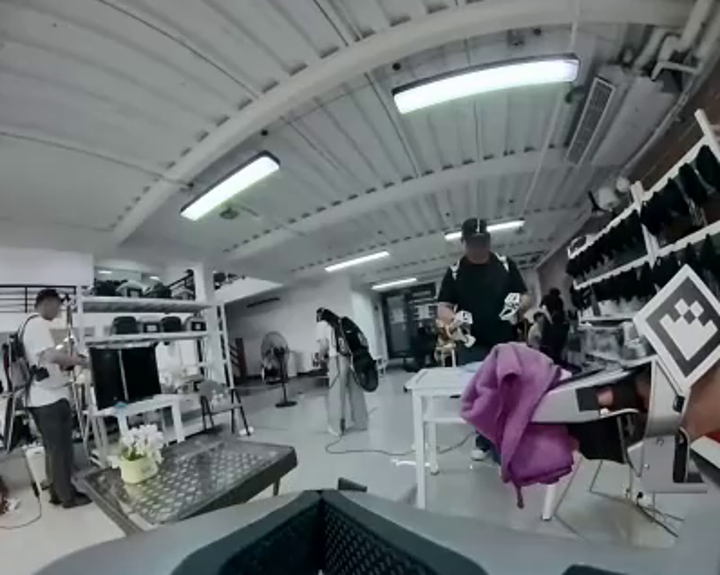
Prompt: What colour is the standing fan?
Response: The standing fan is black.

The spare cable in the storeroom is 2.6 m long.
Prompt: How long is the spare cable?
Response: The spare cable is 2.6 m long.

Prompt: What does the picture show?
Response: It shows a wide-angle view of a white room with a ribbed ceiling, where several people stand among tables and shelving, and a gripper on the right holds a cloth.

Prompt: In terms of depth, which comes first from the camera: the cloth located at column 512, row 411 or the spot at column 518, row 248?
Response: the cloth located at column 512, row 411

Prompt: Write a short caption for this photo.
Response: People at work in a bright, open workshop with shelves and tables.

